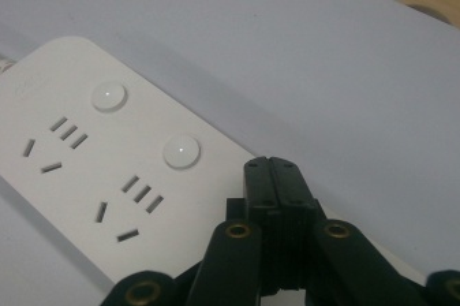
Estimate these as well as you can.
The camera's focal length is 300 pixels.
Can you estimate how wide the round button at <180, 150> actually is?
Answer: Approx. 1.4 cm.
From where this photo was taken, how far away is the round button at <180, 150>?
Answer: Approx. 11.6 cm.
